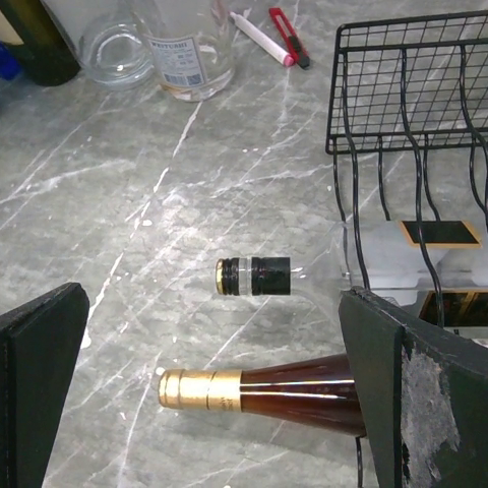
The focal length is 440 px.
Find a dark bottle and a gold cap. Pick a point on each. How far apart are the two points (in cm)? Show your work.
Dark bottle: at (298, 391), depth ~ 30.2 cm
Gold cap: at (195, 390), depth ~ 31.8 cm
Gap across the image ~ 7.2 cm
Depth gap = 31.8 - 30.2 = 1.6 cm
Straight-line distance = sqrt(gap across the image**2 + depth gap**2) = sqrt(7.2**2 + 1.6**2) = 7.4 cm
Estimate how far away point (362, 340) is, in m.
0.12
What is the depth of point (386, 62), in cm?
46.1
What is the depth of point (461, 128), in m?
0.42
